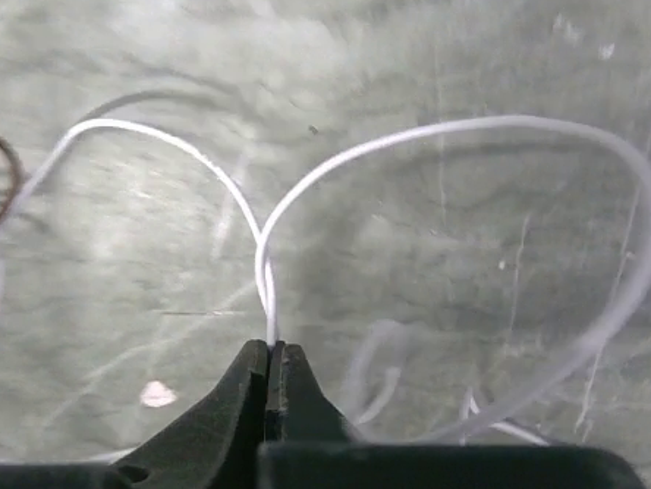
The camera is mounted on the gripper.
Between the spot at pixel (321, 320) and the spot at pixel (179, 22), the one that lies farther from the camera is the spot at pixel (321, 320).
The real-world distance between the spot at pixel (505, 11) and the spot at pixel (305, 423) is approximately 88 mm.
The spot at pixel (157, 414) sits 183 mm from the camera.
